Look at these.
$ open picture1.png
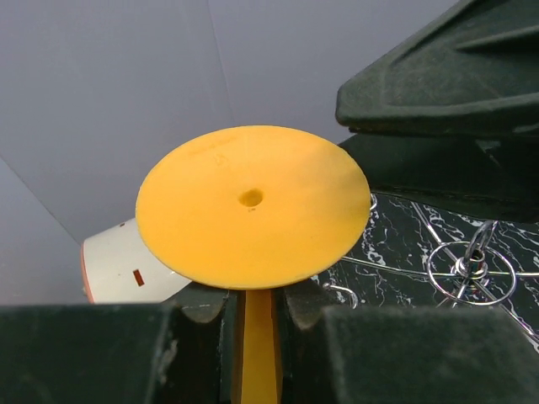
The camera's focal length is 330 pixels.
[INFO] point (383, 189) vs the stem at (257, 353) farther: Point (383, 189)
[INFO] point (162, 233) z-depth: 93mm
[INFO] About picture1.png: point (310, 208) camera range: 99mm
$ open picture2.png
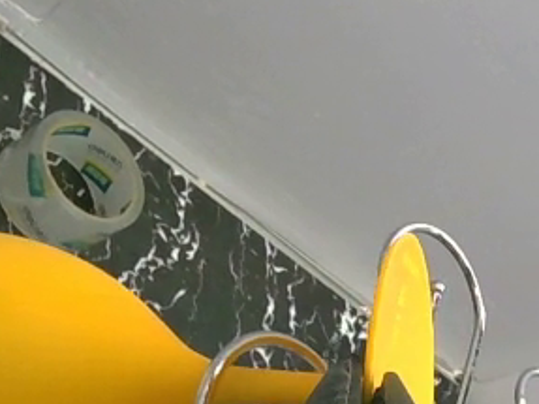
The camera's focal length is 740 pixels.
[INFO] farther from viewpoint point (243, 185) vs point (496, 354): Point (496, 354)
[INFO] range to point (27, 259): 191mm
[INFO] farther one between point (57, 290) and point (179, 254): Point (179, 254)
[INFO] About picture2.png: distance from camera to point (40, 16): 643mm
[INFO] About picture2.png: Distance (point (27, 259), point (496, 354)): 883mm
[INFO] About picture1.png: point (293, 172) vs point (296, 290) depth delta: 25mm
